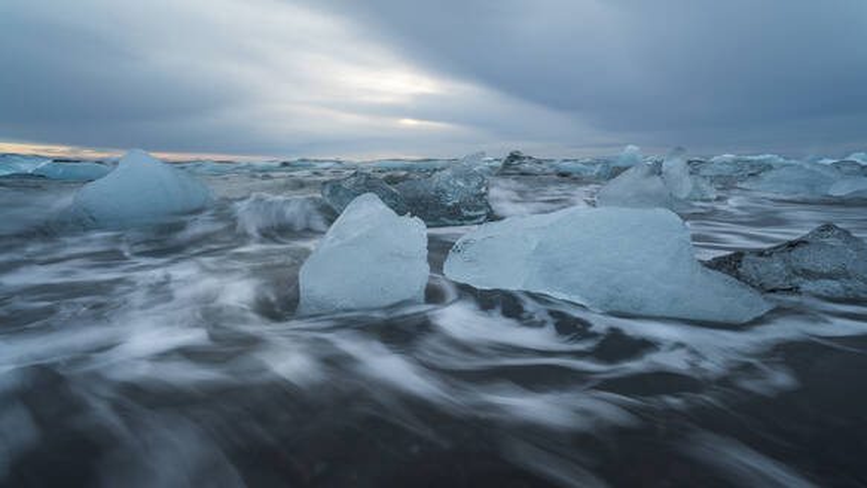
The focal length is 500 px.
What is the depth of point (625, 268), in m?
1.694
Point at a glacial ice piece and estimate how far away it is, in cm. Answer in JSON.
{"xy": [603, 264], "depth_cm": 172.3}
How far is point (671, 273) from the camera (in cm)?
164.2
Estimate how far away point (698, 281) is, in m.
1.635
